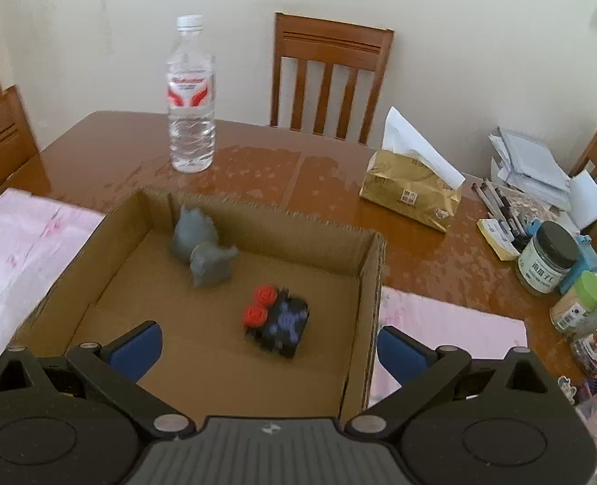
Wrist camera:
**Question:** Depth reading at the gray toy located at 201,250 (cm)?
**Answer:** 29 cm

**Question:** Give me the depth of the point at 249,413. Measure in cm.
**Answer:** 23 cm

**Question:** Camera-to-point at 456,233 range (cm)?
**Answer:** 43 cm

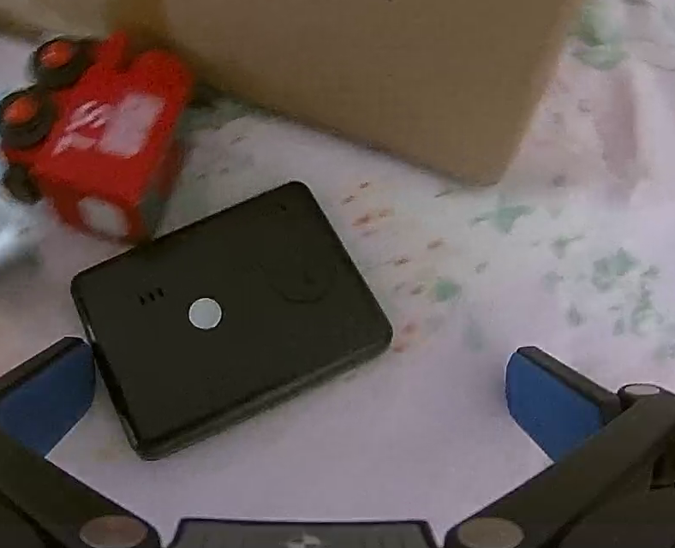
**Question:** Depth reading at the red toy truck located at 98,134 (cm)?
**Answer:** 15 cm

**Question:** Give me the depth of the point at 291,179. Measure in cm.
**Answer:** 17 cm

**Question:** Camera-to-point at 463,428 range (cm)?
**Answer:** 15 cm

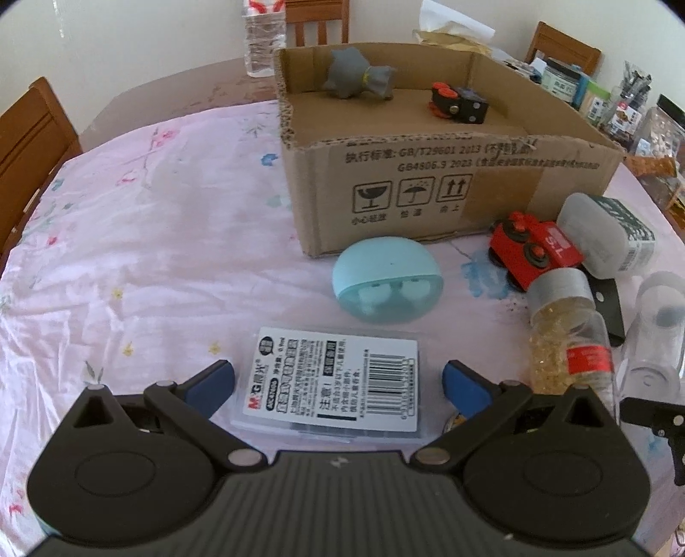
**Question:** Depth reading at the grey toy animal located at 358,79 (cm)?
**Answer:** 28 cm

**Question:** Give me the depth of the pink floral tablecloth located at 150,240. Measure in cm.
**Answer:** 20 cm

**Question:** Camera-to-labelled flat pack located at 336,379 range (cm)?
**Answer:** 14 cm

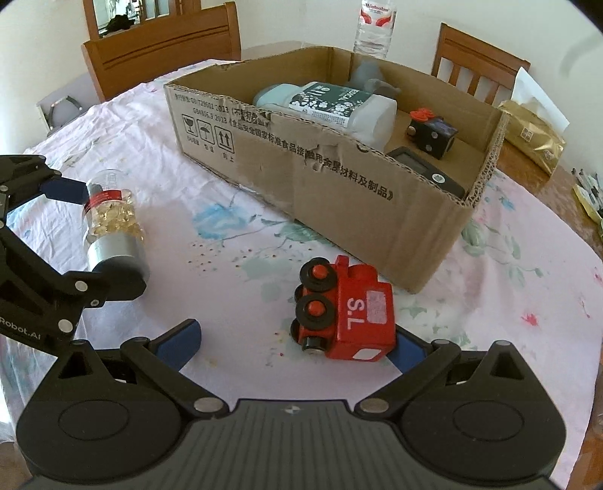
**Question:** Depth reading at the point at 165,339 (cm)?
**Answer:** 10 cm

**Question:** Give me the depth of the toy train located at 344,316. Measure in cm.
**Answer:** 13 cm

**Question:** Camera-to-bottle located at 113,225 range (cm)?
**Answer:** 14 cm

